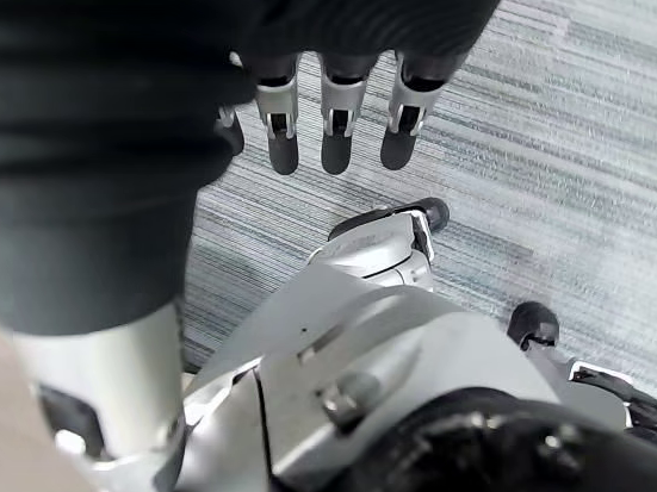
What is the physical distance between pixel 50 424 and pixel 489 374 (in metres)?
0.092

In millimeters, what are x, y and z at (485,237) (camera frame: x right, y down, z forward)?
(252, -13, 595)

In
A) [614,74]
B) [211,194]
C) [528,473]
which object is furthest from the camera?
[211,194]

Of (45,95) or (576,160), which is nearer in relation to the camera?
(45,95)

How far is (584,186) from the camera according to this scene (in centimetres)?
55.5

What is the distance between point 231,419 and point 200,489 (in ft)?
0.062

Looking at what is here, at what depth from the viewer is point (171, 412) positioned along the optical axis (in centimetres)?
6.9

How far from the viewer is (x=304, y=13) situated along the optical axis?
0.066 metres

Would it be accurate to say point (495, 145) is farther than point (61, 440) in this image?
Yes

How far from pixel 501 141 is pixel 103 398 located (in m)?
0.617

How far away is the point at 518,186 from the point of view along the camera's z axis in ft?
1.878

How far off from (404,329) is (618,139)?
621 mm

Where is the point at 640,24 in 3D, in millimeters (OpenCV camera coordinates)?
(431, -306, 513)

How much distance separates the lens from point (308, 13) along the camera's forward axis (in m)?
0.066

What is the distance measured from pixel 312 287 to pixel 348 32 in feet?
0.406

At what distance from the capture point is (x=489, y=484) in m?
0.062

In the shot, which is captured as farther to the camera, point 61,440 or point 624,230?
point 624,230

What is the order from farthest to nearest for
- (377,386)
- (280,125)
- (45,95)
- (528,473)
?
(280,125) > (377,386) > (528,473) > (45,95)

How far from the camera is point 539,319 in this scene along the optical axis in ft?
1.840

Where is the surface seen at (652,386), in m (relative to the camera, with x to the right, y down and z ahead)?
(0.505, 0.220, 0.580)

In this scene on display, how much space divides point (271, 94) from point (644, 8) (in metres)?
0.643

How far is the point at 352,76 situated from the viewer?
5.71 inches

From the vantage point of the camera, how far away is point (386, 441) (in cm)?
7.3
